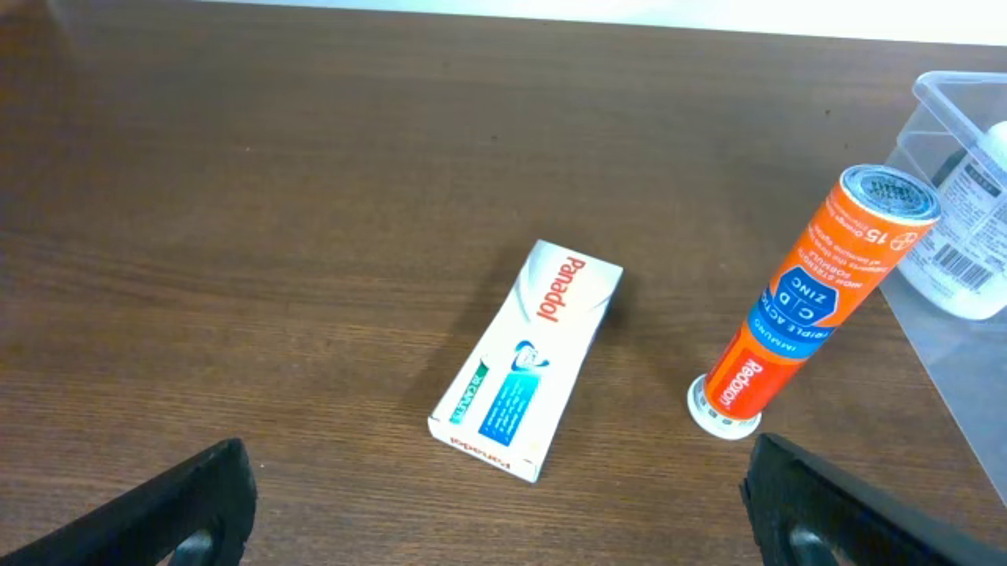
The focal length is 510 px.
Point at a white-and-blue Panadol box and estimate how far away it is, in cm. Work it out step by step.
Location: (497, 411)
Opposite edges: (483, 336), (576, 374)
Apparent size = sqrt((576 - 483)^2 + (374 - 336)^2) = 100 px
Physical size ≈ 4.6 cm
Depth = focal length * physical size / apparent size = 510 * 4.6 / 100 = 23.5 cm
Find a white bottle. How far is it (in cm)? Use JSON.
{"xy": [952, 266], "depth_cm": 26.0}
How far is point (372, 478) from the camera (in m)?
0.224
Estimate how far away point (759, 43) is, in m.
0.539
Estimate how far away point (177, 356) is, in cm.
26.3
